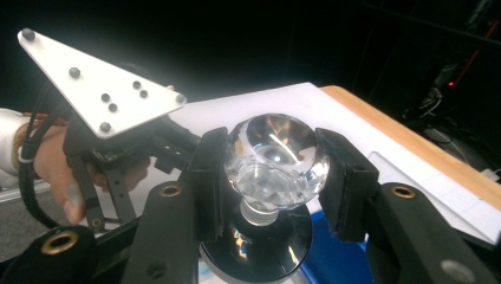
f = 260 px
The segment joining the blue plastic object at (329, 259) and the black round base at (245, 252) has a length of 7.1 inches.
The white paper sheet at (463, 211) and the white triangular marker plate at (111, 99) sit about 17.2 inches from each other.
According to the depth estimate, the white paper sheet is 13.7 inches from the camera.
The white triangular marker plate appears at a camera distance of 6.0 inches.
